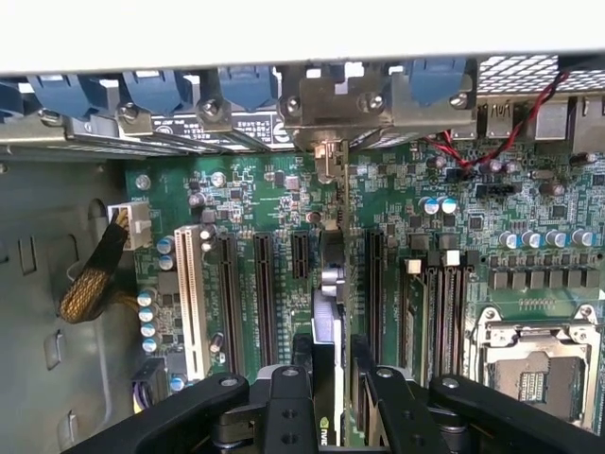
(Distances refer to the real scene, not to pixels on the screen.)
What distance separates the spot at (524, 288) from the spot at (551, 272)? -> 17 mm
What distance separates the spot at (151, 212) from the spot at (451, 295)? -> 172 mm
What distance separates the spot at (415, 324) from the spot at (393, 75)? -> 160 mm
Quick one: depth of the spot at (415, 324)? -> 212 mm
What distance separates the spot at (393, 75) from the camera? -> 86 mm
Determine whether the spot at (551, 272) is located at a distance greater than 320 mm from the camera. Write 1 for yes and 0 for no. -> 0
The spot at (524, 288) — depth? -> 204 mm
